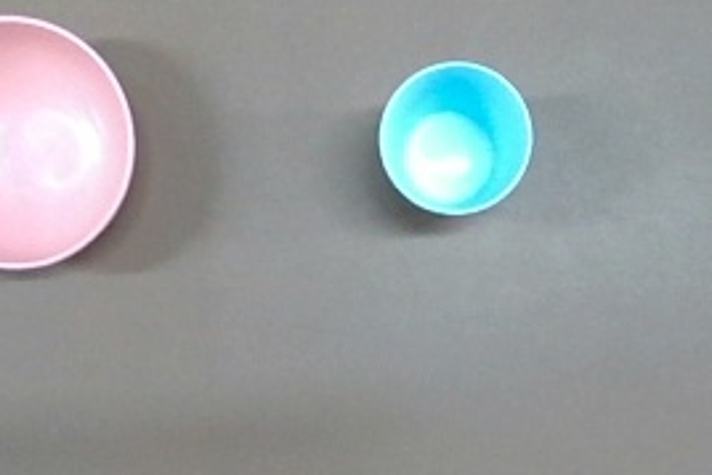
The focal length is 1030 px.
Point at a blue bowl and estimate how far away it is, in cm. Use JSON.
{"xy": [458, 123], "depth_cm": 58.9}
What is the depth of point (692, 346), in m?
0.608
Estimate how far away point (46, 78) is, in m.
0.585
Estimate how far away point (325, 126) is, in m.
0.602
